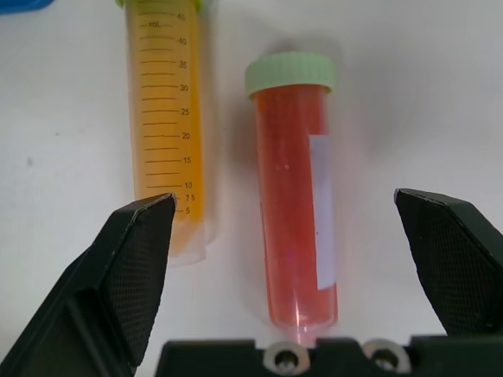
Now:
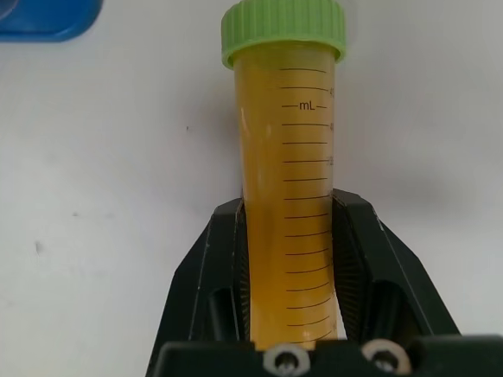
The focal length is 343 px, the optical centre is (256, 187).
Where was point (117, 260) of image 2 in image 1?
[88, 165]
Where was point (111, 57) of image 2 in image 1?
[73, 18]
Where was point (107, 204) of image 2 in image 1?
[78, 124]
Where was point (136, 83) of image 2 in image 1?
[91, 34]
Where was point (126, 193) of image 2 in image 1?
[91, 114]
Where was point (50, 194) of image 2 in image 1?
[38, 121]
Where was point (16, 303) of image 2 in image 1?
[20, 206]
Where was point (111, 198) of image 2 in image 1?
[80, 119]
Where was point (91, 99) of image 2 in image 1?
[61, 49]
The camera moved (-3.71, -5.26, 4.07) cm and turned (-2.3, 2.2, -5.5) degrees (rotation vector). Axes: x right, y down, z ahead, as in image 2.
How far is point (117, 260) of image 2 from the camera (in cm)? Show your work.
Match in image 1: (88, 165)
Lens distortion: small
With the camera's turn undone = (88, 165) rotated by (2.3, -2.2, 5.5) degrees = (74, 134)
Shift in y = 134 − 260 = -126 px
Pixels from centre = 134 − 187 = -53 px
Depth = (focal length × move down − pixels from centre × move ahead) / shift = (343 × (-5.26) − (-53) × 4.07) / (-126) = (-1804.18 − (-215.71)) / (-126) = -1588.47 / (-126) = 12.6 cm
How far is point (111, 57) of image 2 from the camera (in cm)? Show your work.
Match in image 1: (73, 18)
Lens distortion: small
With the camera's turn undone = (73, 18) rotated by (2.3, -2.2, 5.5) degrees = (70, -22)
Shift in y = -22 − 57 = -79 px
Pixels from centre = -22 − 187 = -209 px
Depth = (focal length × move down − pixels from centre × move ahead) / shift = (343 × (-5.26) − (-209) × 4.07) / (-79) = (-1804.18 − (-850.63)) / (-79) = -953.55 / (-79) = 12.1 cm
